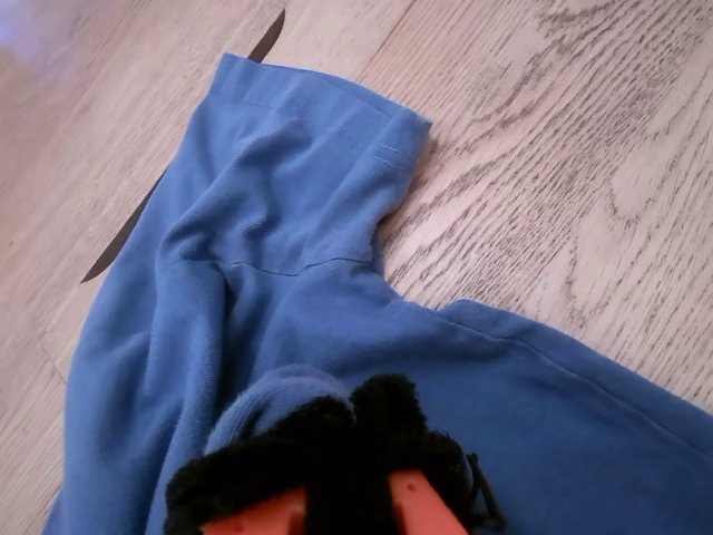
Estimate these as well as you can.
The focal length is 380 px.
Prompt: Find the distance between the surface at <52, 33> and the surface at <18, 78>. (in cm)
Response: ~5.7 cm

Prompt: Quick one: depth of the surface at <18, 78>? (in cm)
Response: ~37.9 cm

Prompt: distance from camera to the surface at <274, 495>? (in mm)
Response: ~75 mm

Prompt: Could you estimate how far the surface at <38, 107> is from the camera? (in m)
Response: ~0.346 m

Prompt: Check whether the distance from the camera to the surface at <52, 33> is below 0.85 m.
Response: Yes

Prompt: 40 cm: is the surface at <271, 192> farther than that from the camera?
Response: No

